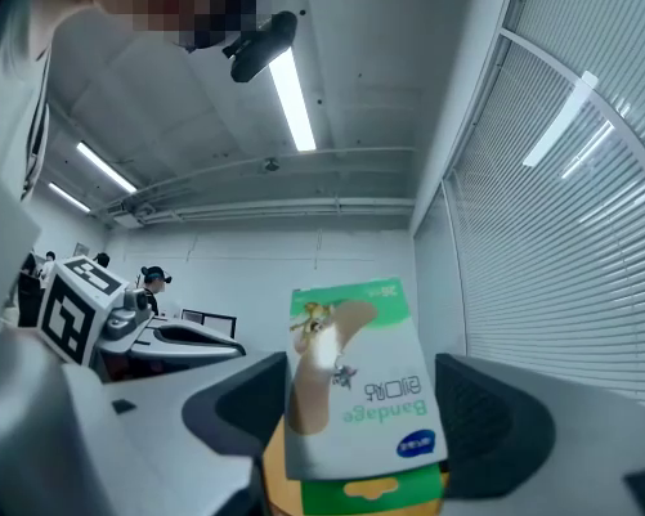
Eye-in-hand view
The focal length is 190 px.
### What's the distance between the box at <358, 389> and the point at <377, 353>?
2 cm

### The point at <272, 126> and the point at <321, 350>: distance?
324 cm

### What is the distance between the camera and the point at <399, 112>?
193 cm

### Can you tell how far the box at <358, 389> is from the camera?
8 cm

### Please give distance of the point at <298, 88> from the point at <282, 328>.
265 cm

